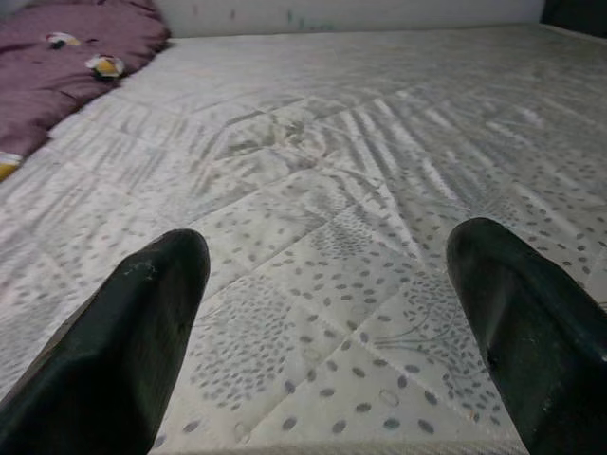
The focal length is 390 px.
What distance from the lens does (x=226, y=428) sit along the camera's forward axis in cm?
21.1

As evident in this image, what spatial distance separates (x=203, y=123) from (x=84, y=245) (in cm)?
31.1

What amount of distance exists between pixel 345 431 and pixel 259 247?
17.2 centimetres

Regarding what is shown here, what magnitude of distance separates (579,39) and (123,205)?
49.05 inches

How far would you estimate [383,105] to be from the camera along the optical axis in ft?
2.10

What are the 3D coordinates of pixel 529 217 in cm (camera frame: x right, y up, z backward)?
(21.3, 1.0, -36.3)

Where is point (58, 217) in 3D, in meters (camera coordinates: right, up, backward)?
(-0.254, 0.011, -0.395)

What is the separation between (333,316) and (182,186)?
0.26 metres

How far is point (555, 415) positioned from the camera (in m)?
0.06

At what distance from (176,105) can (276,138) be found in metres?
0.25

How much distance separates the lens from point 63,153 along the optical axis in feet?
1.74

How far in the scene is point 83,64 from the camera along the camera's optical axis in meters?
0.80

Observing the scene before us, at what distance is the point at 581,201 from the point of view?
38.5 centimetres

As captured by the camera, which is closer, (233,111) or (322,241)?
(322,241)

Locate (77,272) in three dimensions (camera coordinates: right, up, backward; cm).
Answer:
(-19.2, -3.7, -32.4)

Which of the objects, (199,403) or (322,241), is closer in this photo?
(199,403)

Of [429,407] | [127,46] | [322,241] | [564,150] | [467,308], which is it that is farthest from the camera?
[127,46]

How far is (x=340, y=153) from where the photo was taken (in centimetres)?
49.7

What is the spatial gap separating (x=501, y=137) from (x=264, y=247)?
38.1cm

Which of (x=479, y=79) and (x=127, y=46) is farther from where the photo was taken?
(x=127, y=46)

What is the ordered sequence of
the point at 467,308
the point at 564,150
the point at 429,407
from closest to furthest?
the point at 467,308 → the point at 429,407 → the point at 564,150

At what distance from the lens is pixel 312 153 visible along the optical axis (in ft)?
1.64

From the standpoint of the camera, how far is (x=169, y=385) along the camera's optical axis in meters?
0.08
